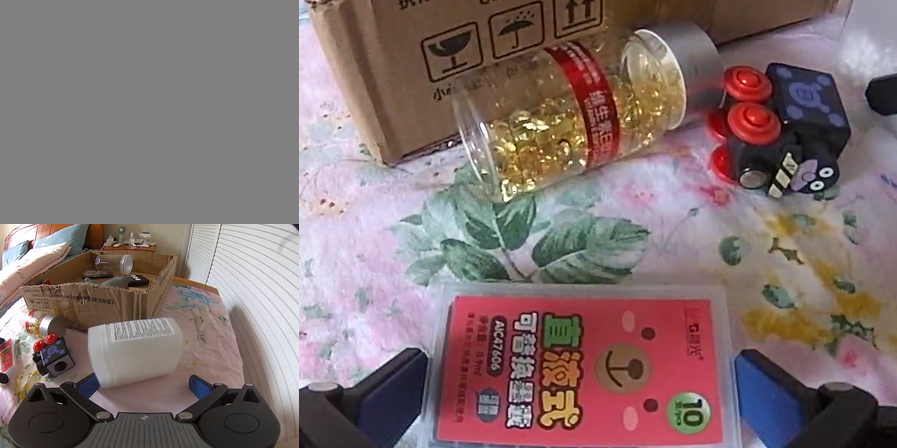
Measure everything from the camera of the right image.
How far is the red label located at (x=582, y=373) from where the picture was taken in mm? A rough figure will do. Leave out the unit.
149
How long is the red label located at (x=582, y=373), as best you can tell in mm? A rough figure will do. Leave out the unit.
80
